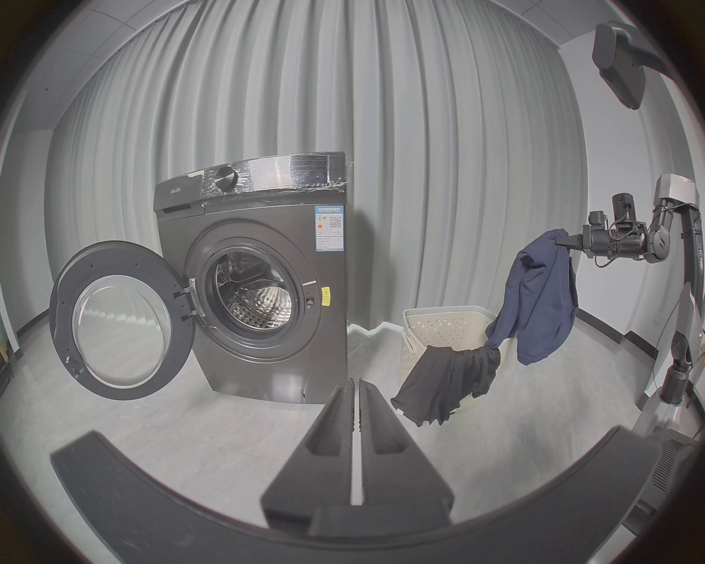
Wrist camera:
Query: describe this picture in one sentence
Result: A fisheye view from a gripper shows a dark front-loading washing machine with its door open, a light laundry basket with dark clothes, and a robot arm on the right holding up a navy garment in front of a pale curtain.
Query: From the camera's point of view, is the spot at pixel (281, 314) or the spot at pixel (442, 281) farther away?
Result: It's the spot at pixel (442, 281).
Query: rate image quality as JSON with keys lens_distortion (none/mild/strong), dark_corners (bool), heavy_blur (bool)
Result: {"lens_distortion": "strong", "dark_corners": true, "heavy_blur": false}
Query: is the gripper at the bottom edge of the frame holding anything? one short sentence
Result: No, its jaws are empty.
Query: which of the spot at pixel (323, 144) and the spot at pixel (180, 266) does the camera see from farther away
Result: The spot at pixel (323, 144) is the farther one.
